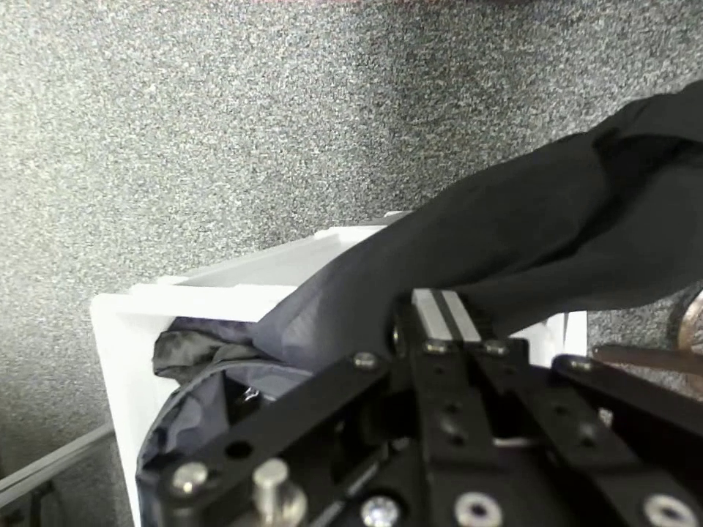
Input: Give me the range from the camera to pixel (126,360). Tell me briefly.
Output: I'd say 18.6 in.
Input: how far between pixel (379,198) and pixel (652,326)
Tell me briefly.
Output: Approximately 22.7 in.
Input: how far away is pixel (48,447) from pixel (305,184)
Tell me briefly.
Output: I'd say 62.0 in.
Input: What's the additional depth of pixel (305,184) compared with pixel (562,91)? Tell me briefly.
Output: Pixel (305,184) is farther by 10.5 in.
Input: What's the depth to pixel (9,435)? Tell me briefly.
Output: Roughly 79.6 in from the viewpoint.
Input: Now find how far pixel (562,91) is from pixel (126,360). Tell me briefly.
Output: Around 33.2 in.
